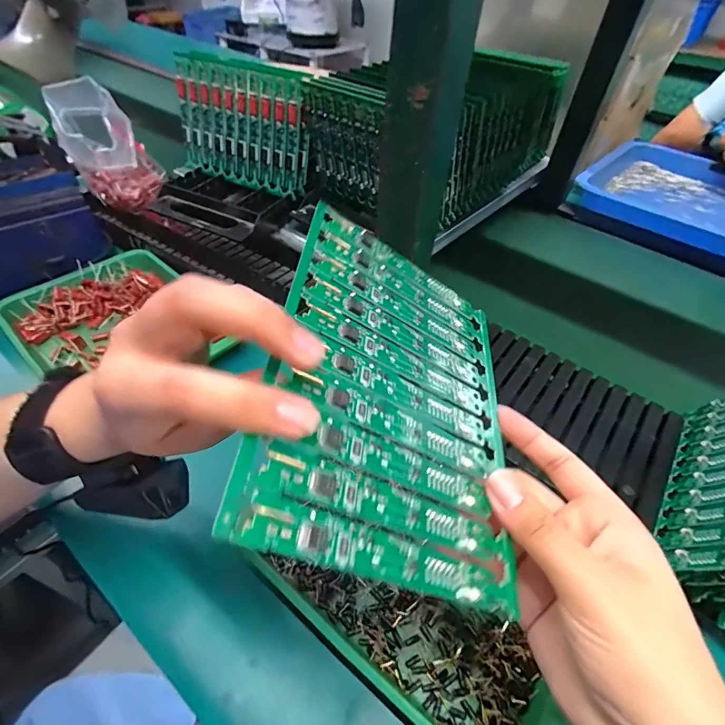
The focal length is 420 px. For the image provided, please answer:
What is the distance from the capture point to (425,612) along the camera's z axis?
26.6 centimetres

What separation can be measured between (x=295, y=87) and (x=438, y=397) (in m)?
0.391

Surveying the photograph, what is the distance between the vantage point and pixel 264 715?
0.233 meters

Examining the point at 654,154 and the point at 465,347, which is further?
the point at 654,154

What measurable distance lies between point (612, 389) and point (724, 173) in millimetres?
716

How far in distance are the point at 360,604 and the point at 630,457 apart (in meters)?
0.229

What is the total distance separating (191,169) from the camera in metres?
0.524

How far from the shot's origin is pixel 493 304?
0.510m

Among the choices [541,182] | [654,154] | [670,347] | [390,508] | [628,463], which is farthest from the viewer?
[654,154]

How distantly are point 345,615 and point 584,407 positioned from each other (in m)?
0.248

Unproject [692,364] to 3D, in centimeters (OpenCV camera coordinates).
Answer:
(45.6, 0.3, 57.6)

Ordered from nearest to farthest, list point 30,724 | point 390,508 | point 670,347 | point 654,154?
point 390,508
point 30,724
point 670,347
point 654,154

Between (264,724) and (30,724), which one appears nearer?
(264,724)

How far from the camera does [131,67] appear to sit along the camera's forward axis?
1118mm

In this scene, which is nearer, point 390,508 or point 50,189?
point 390,508

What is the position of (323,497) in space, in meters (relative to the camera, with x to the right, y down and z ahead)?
(-0.012, 0.043, 0.133)

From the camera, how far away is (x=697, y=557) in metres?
0.241

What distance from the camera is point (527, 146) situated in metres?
0.543

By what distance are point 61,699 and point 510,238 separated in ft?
2.710

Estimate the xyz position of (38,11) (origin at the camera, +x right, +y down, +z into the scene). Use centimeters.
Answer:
(-58.2, -63.1, 74.9)

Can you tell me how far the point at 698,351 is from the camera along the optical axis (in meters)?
0.565

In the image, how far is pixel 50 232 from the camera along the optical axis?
0.457 m

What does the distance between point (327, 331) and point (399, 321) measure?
1.79 inches
